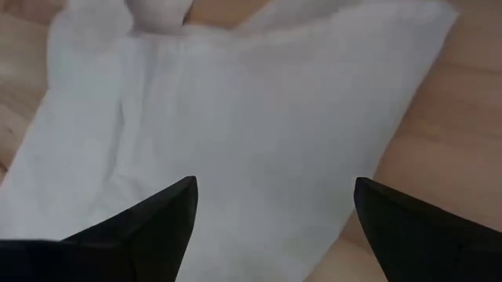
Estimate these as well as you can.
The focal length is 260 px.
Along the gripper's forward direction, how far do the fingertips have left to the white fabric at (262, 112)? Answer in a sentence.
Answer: The forward distance from the fingertips along the tool axis to the white fabric at (262, 112) is 5.7 cm.
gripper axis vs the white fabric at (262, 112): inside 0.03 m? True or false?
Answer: true
